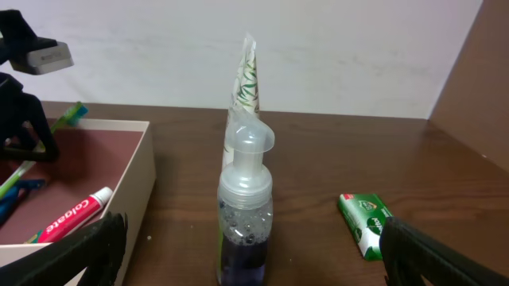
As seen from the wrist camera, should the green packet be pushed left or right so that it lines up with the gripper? left
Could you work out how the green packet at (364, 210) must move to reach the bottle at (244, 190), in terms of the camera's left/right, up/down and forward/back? 14.4 cm to the left / 5.1 cm up / 13.4 cm back
